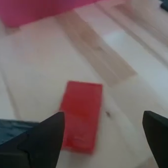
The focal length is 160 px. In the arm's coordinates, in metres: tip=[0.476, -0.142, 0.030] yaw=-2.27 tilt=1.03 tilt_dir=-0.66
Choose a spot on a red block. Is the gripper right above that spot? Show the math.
Red block: pixel (82, 117)
Spot straight below the gripper: (105, 139)
Error right in the image ≈ -0.019 m
Error up in the image ≈ 0.014 m
Image right, in the arm's axes = (cos(yaw), sin(yaw)) = (cos(-2.27), sin(-2.27)) = (-0.644, -0.765)
Image up, in the arm's axes = (-sin(yaw), cos(yaw)) = (0.765, -0.644)
Move = error right × image right + error up × image up = -0.019 × (-0.644, -0.765) + 0.014 × (0.765, -0.644) = (0.023, 0.006) m
New position = tip + move = (0.476, -0.142) + (0.023, 0.006) = (0.499, -0.136) m
Distance to move = √(0.023² + 0.006²) = 0.024 m
Lined up (within 0.02 m)? 0.024 ≥ 0.02, so no
